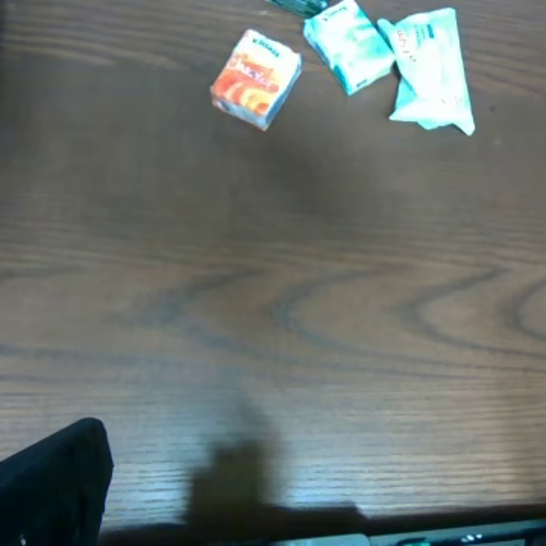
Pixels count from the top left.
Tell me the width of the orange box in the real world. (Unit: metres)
0.057 meters.
